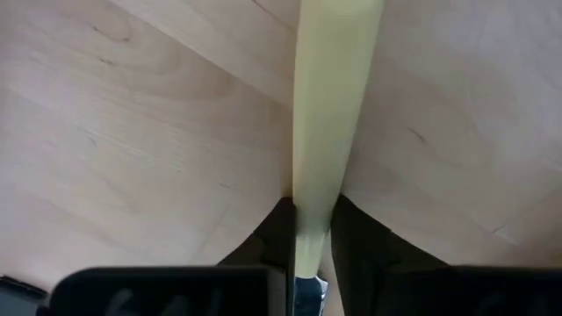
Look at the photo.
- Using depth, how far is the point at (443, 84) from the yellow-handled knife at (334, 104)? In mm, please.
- about 27 mm
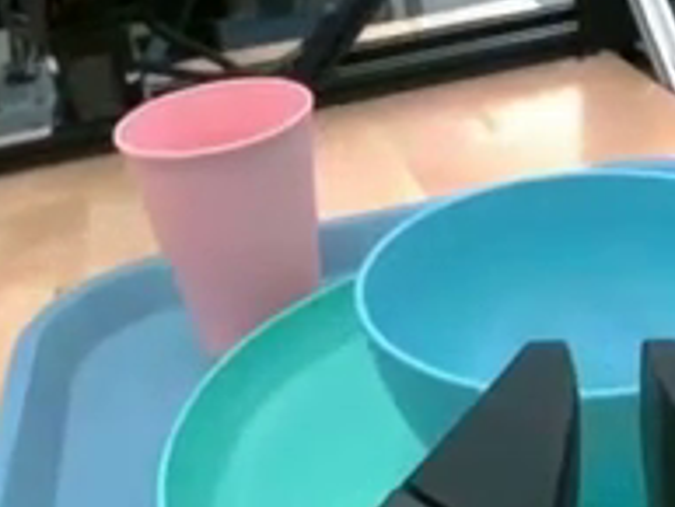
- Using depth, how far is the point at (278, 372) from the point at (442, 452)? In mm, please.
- about 371 mm
